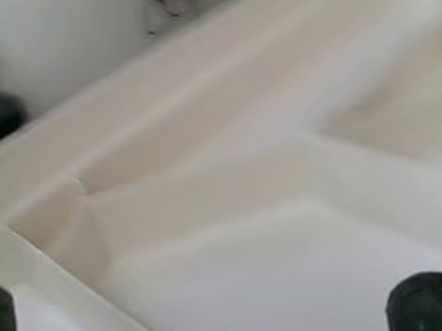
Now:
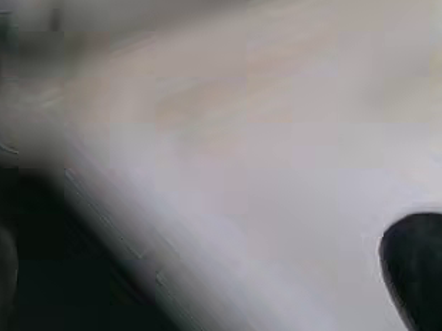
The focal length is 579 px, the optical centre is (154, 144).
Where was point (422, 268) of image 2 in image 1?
on the gripper
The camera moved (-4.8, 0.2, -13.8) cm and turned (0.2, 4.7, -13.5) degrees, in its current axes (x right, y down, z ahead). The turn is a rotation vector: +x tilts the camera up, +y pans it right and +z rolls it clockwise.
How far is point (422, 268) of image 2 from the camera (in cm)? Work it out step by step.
In image 1: it moves with the camera, so can't triangulate
Depth ≈ 8.8 cm
